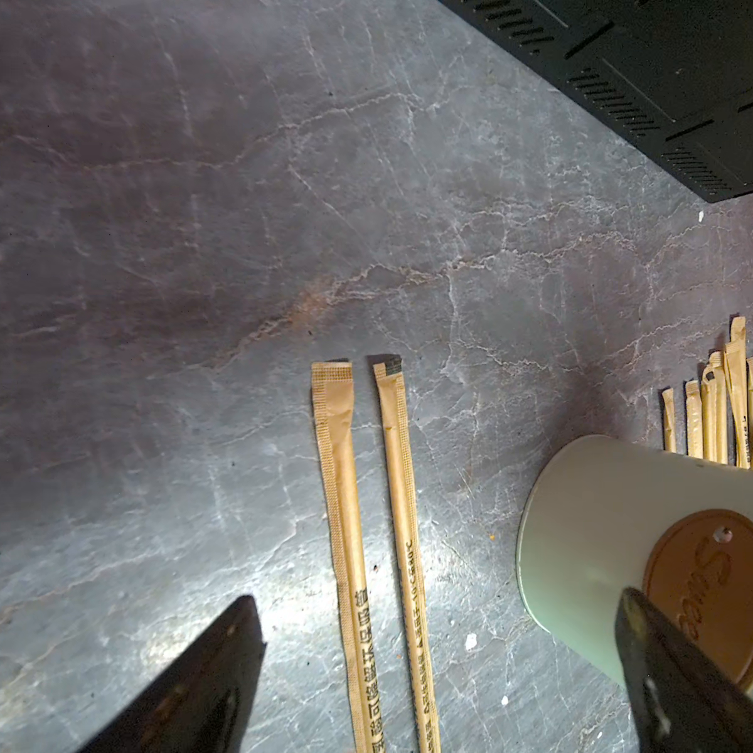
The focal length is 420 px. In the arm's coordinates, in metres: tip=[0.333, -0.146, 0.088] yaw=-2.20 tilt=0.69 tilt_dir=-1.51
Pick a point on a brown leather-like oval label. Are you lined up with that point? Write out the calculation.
Brown leather-like oval label: pixel (712, 571)
Where the gripper would land if lowered vertically: (330, 508)
Error right in the image: about 0.104 m
Error up in the image: about -0.016 m
Image right, in the arm's axes = (cos(yaw), sin(yaw)) = (cos(-2.20), sin(-2.20)) = (-0.589, -0.808)
Image up, in the arm's axes = (-sin(yaw), cos(yaw)) = (0.808, -0.589)
Move = error right * image right + error up * image up = 0.104 * (-0.589, -0.808) + (-0.016) * (0.808, -0.589) = (-0.074, -0.075) m
Target = tip + move = (0.333, -0.146) + (-0.074, -0.075) = (0.259, -0.221) m
Distance to move = sqrt((-0.074)^2 + (-0.075)^2) = 0.105 m
Lined up (within 0.02 m)? 0.105 >= 0.02, so no
